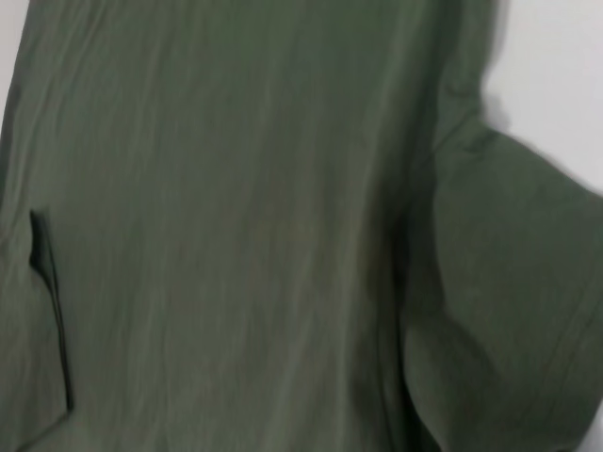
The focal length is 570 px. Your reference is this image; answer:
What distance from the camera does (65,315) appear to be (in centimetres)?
41.6

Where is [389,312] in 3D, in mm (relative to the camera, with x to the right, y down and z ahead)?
(33, 33, 226)

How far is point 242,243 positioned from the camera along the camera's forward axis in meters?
0.308

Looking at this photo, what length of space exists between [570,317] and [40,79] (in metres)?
0.507

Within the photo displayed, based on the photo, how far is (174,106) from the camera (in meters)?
0.380

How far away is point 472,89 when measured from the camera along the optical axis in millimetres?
238

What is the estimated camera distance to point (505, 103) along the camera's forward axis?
0.231 m

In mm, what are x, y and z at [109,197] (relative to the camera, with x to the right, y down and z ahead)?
(-141, -22, 410)

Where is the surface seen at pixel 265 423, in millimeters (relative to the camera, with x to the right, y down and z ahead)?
(-20, 93, 272)

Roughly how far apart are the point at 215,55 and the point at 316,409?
0.227 meters

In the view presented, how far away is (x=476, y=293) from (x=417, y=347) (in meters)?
0.030

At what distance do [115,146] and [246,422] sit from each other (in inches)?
9.30

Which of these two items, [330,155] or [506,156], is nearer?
[506,156]

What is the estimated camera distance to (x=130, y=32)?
44.1cm

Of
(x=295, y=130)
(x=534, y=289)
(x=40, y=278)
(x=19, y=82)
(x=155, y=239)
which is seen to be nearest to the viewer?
(x=534, y=289)

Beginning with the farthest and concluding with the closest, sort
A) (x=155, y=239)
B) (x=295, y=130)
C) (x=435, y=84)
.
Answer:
(x=155, y=239), (x=295, y=130), (x=435, y=84)

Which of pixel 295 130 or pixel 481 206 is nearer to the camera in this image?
pixel 481 206

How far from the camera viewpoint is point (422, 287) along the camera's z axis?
0.756ft

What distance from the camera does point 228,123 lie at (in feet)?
1.112

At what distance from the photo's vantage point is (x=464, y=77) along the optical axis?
0.241 m

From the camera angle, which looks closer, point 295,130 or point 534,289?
point 534,289

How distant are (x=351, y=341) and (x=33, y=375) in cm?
30.4

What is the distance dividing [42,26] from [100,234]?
0.901 ft
